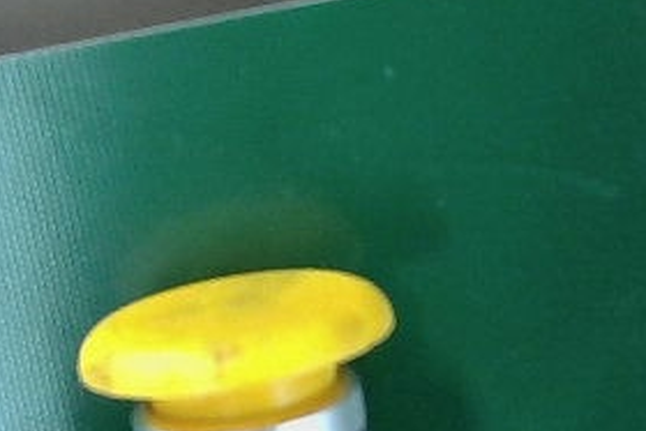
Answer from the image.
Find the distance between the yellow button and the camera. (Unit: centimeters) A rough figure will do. ~13 centimeters
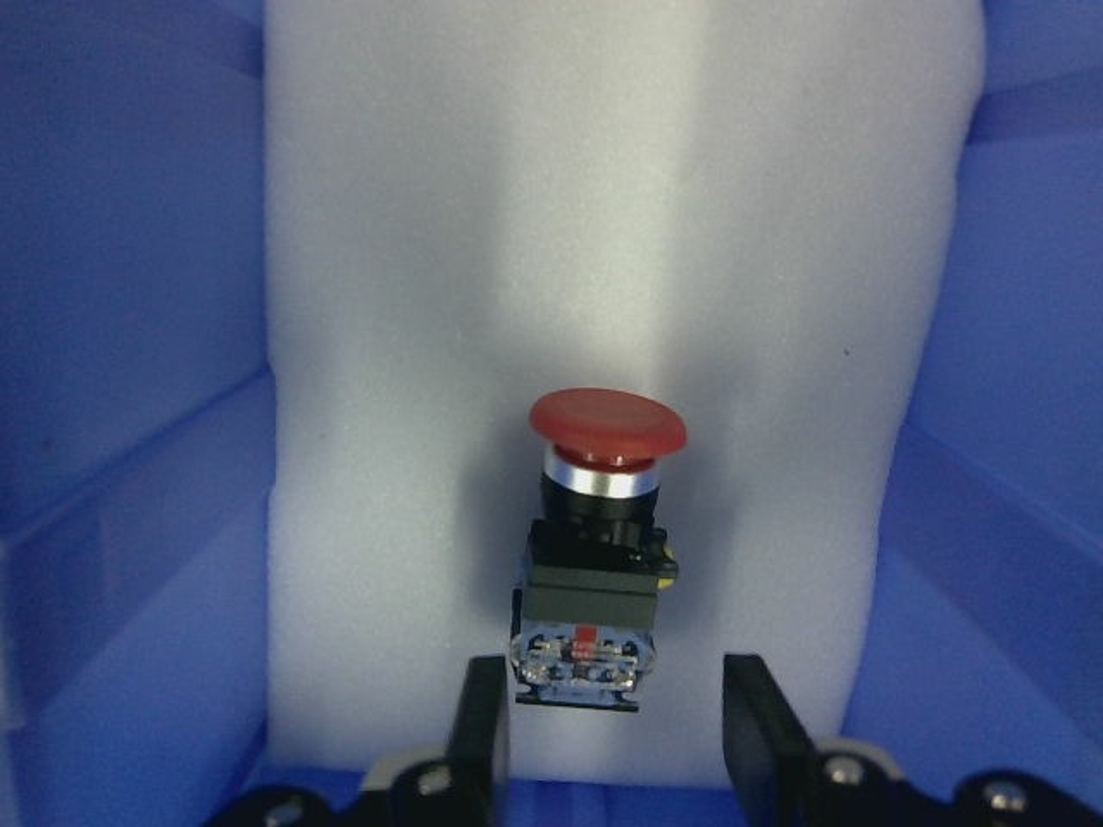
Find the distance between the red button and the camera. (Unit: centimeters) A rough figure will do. ~19 centimeters
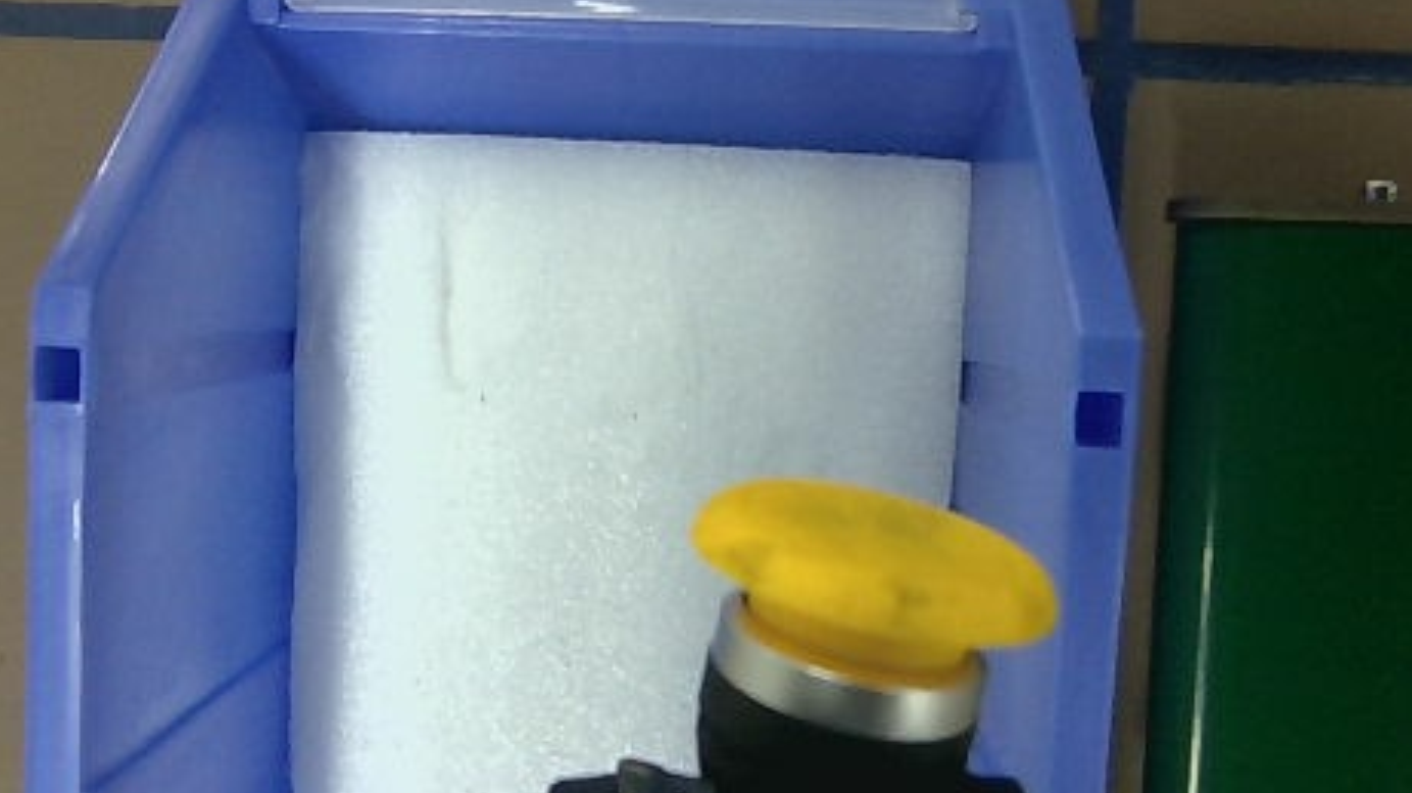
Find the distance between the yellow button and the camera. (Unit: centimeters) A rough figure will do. ~14 centimeters
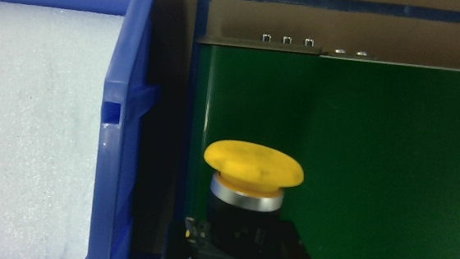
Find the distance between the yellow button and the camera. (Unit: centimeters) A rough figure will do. ~14 centimeters
